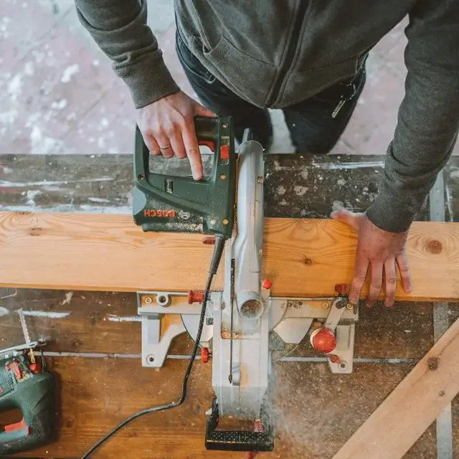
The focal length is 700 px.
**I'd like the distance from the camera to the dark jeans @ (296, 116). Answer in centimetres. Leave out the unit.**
173.0

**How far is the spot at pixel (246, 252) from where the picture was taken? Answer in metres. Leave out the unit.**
1.313

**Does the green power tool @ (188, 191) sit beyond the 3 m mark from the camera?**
No

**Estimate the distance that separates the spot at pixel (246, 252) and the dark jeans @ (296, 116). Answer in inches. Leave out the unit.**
21.4

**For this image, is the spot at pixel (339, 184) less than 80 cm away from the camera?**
No

